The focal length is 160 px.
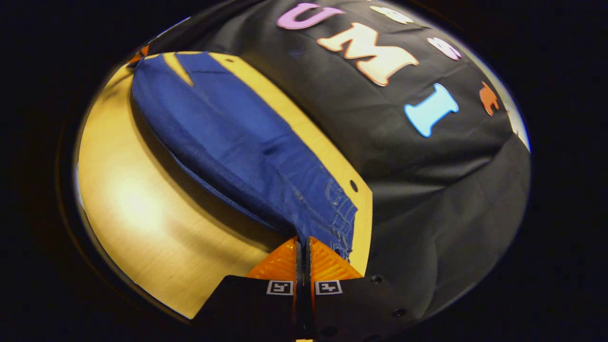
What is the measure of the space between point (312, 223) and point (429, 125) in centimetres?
60.4

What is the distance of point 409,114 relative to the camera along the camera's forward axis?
0.438 metres

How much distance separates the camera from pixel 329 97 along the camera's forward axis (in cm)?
52.0

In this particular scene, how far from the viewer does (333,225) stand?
0.322 metres

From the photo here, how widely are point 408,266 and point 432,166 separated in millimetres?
549

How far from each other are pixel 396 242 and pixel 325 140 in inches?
26.76

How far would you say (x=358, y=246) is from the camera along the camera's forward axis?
1.172 feet

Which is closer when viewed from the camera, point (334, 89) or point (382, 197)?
point (334, 89)

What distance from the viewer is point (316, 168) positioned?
1.354 feet

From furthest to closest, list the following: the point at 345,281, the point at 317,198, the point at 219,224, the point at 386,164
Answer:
1. the point at 386,164
2. the point at 317,198
3. the point at 219,224
4. the point at 345,281

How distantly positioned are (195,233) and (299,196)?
0.211 m

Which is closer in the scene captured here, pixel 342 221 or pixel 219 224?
pixel 219 224

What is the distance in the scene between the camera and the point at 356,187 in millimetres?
585

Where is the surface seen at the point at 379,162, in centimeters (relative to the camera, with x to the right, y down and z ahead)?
(33.8, -6.3, 62.3)

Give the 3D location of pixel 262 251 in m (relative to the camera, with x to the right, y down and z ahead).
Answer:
(-0.060, 0.123, 0.183)

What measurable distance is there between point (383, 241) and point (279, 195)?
2.379 ft

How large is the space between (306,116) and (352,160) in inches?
12.22

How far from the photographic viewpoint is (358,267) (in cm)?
30.5

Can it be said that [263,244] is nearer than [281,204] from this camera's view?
Yes

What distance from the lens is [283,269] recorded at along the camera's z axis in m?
0.089

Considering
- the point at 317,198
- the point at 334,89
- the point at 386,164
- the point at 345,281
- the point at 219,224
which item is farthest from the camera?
the point at 386,164

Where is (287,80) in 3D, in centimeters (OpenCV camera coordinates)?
(-7.6, -47.2, 55.2)

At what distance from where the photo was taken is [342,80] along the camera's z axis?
1.491 ft
